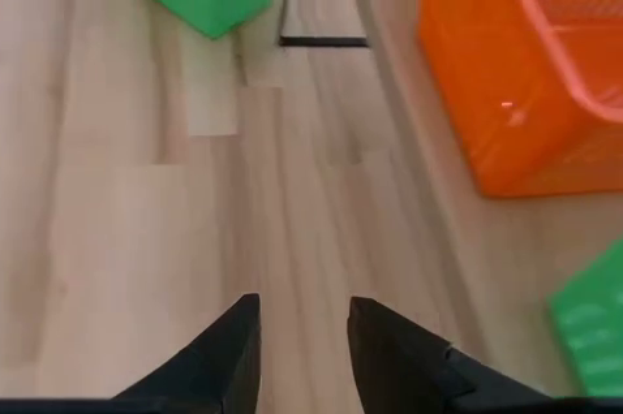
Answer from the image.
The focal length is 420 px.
Before approaching the green basket at pixel (621, 306), the arm must first move 8.0cm to the right and 0.1cm up.
